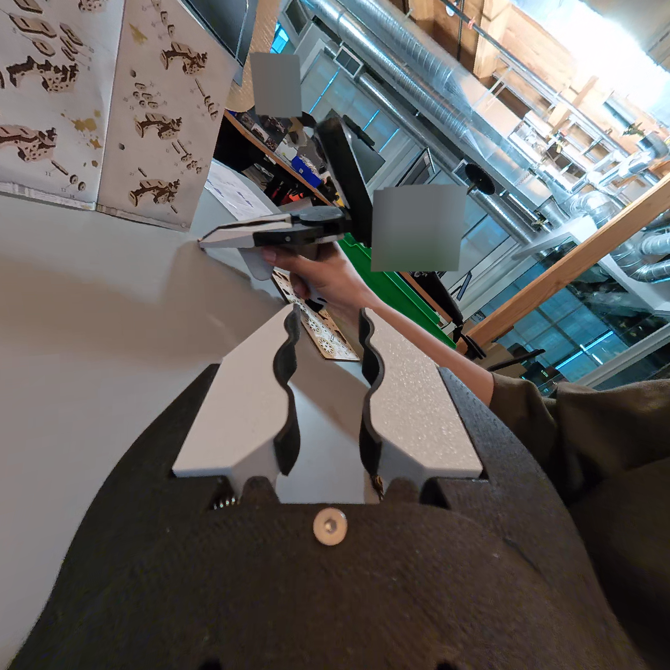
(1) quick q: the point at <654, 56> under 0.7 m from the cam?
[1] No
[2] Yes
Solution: 1
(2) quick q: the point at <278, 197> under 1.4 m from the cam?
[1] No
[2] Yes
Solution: 1
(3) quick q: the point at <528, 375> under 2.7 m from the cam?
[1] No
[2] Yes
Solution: 1
